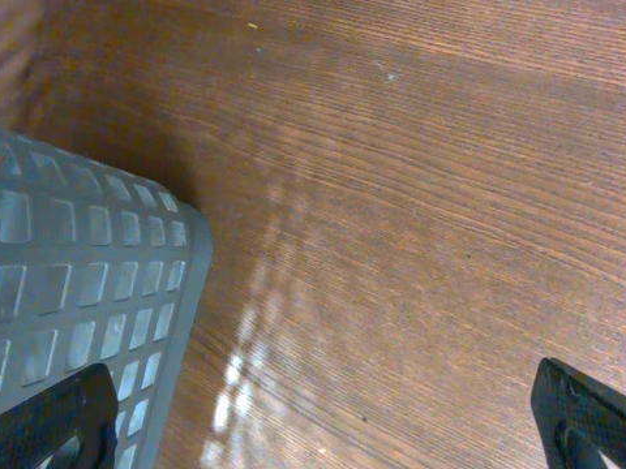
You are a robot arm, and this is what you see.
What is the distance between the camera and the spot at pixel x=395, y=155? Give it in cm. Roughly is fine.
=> The estimated depth of the spot at pixel x=395, y=155 from the camera is 29 cm.
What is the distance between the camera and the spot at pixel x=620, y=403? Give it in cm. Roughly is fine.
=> The estimated depth of the spot at pixel x=620, y=403 from the camera is 7 cm.
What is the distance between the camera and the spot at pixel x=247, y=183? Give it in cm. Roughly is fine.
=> The estimated depth of the spot at pixel x=247, y=183 from the camera is 34 cm.
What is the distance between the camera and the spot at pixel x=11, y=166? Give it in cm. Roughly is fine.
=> The estimated depth of the spot at pixel x=11, y=166 from the camera is 19 cm.
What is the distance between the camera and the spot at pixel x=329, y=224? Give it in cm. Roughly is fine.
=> The estimated depth of the spot at pixel x=329, y=224 from the camera is 31 cm.
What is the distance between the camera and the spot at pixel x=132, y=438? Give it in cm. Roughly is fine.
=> The estimated depth of the spot at pixel x=132, y=438 from the camera is 31 cm.
